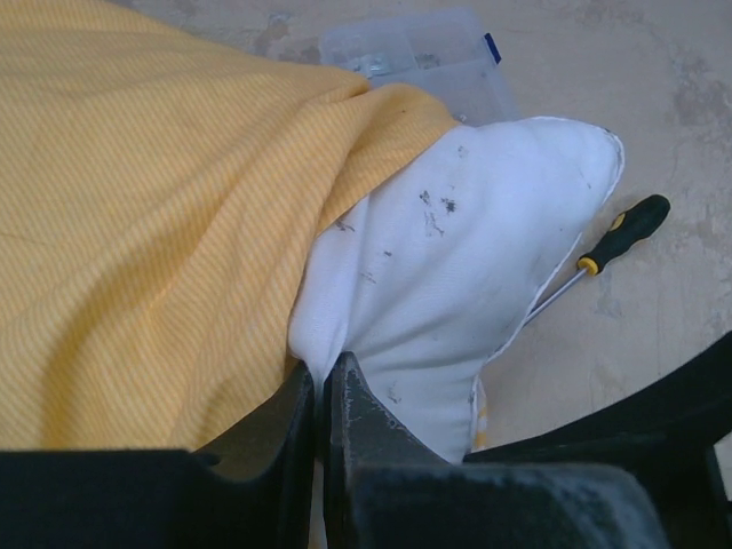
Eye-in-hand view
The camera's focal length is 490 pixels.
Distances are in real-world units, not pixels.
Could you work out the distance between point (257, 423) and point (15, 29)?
25.1 cm.

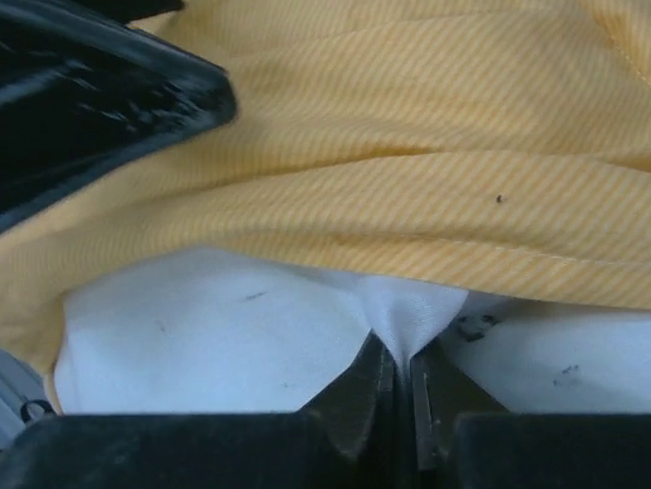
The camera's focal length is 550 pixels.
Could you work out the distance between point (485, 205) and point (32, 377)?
59.8 cm.

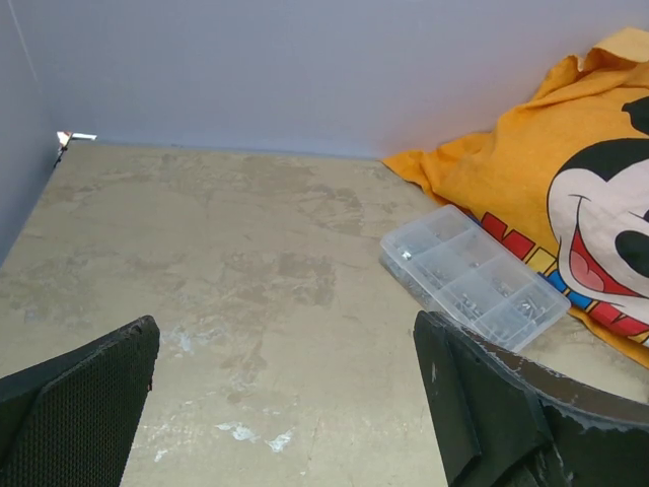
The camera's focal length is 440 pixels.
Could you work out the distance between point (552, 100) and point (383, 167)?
26.2 cm.

